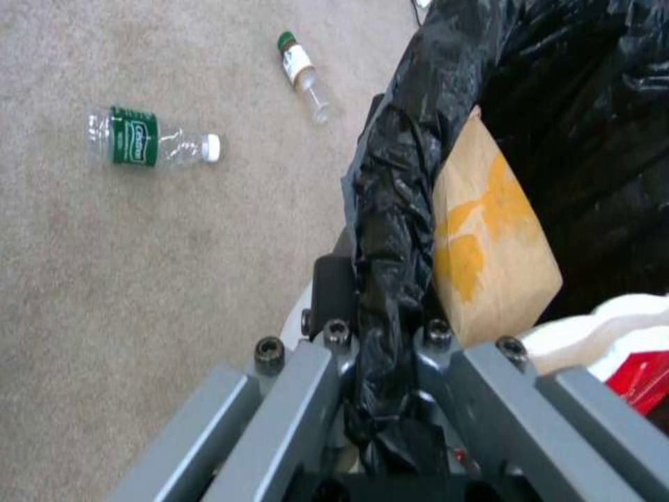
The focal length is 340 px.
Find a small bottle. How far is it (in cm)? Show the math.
Location: (298, 67)
Edges: (291, 83), (315, 71)
Size in the image = √((315 − 291)² + (83 − 71)²) = 27 px
Real size ≈ 5.5 cm
Depth = focal length × real size ÷ size in the image = 340 × 5.5 ÷ 27 = 69.3 cm
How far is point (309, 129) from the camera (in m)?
0.713
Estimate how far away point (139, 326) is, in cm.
43.3
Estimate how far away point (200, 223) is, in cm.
52.2
